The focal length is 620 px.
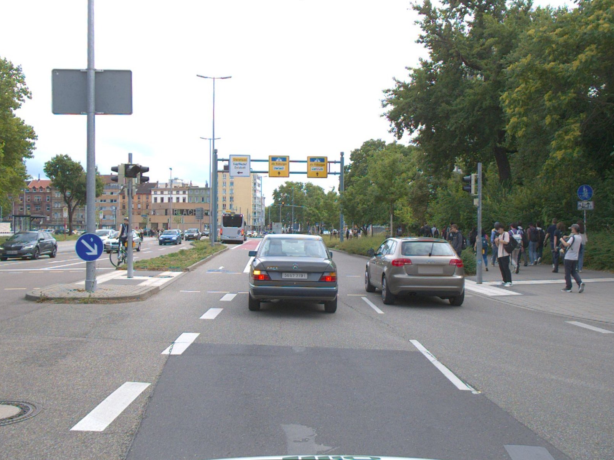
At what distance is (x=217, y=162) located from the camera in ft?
168

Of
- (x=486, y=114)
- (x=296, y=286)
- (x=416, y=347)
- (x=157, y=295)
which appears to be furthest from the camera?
(x=486, y=114)

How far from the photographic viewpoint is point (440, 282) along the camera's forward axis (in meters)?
12.6

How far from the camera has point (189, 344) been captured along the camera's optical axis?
8.07m

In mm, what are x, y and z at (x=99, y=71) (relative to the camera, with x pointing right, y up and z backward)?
(-4623, 3367, -13707)

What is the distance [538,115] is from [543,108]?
1.49m

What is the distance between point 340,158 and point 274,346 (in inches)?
1784

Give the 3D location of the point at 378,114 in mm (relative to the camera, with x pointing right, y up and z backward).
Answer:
(5020, 7713, -43503)

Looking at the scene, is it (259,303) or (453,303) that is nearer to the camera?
(259,303)

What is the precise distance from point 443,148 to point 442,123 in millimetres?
2210

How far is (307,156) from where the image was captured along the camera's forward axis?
172 feet

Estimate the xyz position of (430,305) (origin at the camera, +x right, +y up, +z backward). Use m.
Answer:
(2.67, -1.54, -13.38)

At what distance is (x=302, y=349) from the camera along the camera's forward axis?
25.9 feet

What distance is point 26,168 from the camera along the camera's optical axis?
56927mm

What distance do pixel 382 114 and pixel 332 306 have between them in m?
33.6

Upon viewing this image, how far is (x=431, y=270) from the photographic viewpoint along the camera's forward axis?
12514mm

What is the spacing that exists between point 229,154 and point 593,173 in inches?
1158

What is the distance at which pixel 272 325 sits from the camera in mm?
9848

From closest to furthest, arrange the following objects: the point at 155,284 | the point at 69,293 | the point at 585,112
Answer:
the point at 69,293
the point at 155,284
the point at 585,112

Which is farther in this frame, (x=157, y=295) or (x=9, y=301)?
(x=157, y=295)

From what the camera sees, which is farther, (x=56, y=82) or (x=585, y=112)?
(x=585, y=112)

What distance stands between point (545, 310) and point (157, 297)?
26.8 ft

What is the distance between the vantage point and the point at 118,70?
45.1ft
